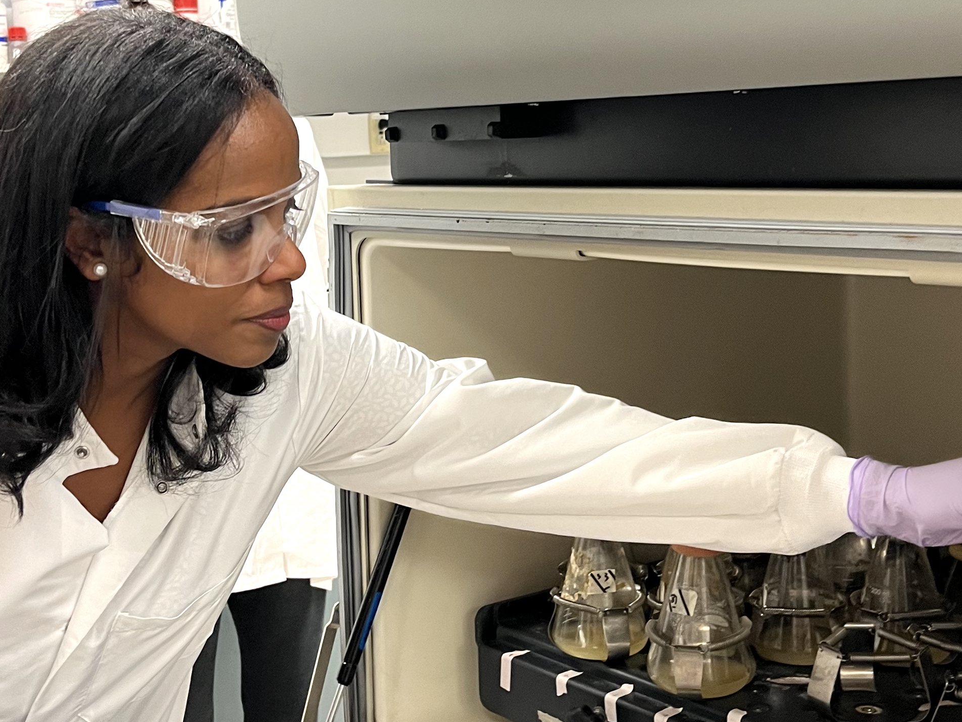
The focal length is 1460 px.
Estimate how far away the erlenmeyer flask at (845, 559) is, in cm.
147.2
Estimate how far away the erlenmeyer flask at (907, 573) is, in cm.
137.1
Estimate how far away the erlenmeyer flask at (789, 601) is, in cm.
134.4
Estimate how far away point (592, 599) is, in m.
1.391
